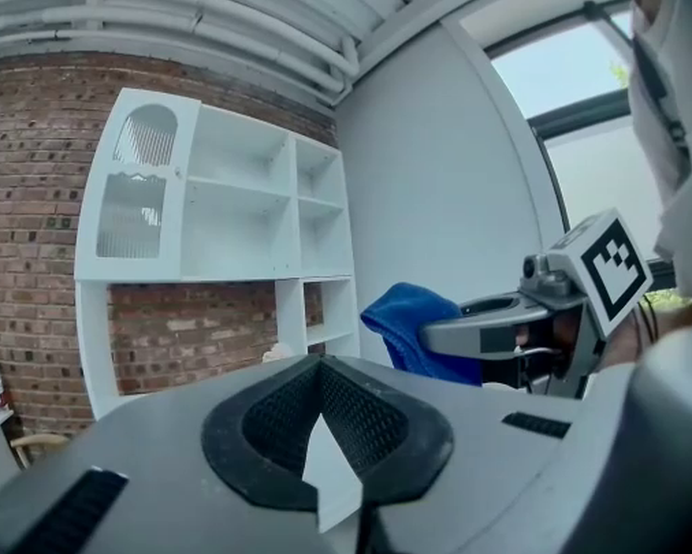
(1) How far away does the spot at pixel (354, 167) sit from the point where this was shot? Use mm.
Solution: Roughly 1307 millimetres
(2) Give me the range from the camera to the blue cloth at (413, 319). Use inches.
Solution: Roughly 6.9 inches
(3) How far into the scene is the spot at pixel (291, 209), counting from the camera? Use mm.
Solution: Roughly 736 millimetres
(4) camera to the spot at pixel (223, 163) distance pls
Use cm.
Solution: Roughly 73.2 centimetres
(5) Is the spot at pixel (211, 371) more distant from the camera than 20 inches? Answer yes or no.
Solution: Yes
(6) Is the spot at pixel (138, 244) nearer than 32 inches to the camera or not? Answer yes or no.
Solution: Yes
